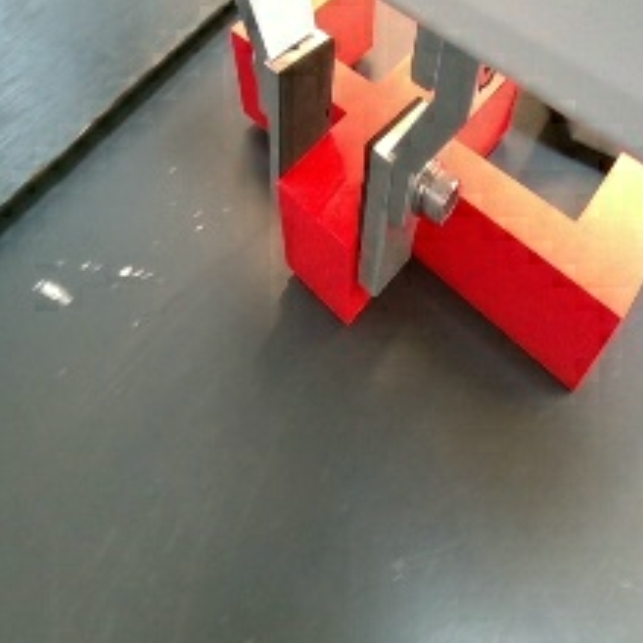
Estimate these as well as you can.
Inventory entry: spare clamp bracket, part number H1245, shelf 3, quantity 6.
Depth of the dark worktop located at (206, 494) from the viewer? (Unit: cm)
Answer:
13.3 cm.
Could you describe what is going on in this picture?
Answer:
Two metal gripper fingers are positioned on either side of part of a red, angular, blocky shape. It sits on a smooth dark grey surface with a few pale marks on it. Another grey surface shows in the top left corner, beyond a dark edge.
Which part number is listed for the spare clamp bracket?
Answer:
The part number listed is H1245.
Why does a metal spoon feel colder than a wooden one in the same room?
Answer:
Metal conducts heat away from your hand faster than wood does.
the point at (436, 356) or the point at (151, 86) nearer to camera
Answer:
The point at (436, 356).
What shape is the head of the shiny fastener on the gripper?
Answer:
Round, like a short cylinder
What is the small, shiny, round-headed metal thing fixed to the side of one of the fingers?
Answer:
A bolt or screw
